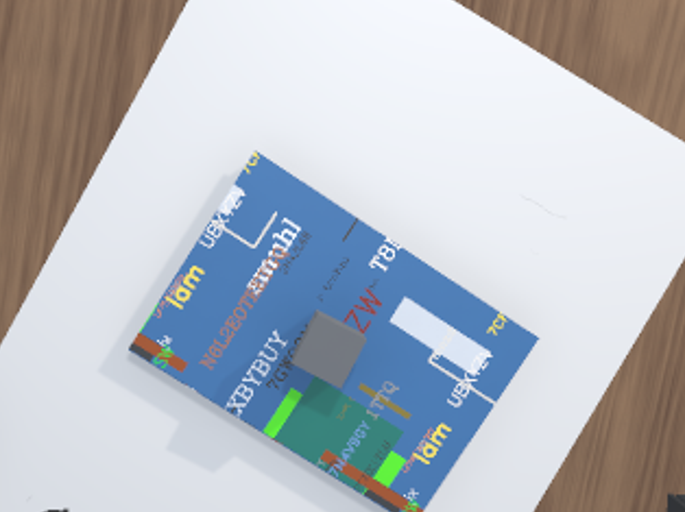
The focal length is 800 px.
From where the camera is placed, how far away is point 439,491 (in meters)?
0.489

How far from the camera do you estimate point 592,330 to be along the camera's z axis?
0.491 metres

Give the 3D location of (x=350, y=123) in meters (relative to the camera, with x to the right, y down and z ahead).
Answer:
(0.005, -0.078, 0.480)

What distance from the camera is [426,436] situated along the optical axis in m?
0.476

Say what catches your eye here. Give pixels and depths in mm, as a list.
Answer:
- book [361,284]: 471 mm
- cube [328,349]: 440 mm

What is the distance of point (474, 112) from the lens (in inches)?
19.06

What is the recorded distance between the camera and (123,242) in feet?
1.559

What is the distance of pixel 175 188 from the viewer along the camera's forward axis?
47.6 cm

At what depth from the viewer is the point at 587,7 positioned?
1.596 feet

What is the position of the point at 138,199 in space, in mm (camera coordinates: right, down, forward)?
(-120, -33, 475)

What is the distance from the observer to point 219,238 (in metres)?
0.467
